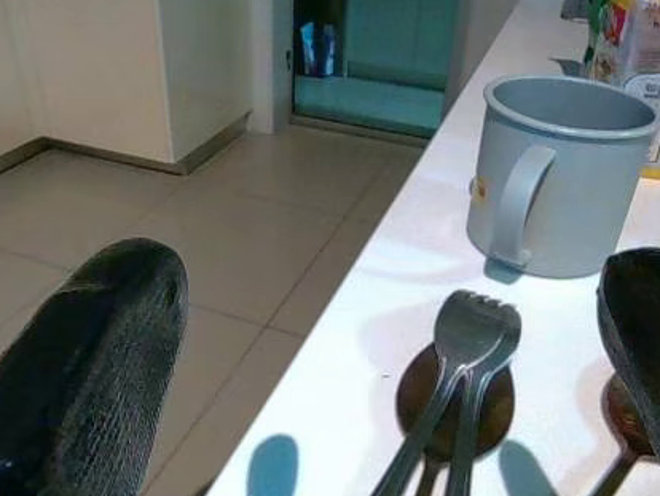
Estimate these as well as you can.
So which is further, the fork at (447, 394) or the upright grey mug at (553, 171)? The upright grey mug is farther.
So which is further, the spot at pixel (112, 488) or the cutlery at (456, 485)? The cutlery at (456, 485) is farther.
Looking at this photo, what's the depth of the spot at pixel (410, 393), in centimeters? Estimated at 24.2cm.
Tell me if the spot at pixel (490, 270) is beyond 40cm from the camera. no
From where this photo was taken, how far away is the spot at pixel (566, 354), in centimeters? About 26.9cm from the camera.
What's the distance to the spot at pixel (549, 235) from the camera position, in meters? 0.297m.
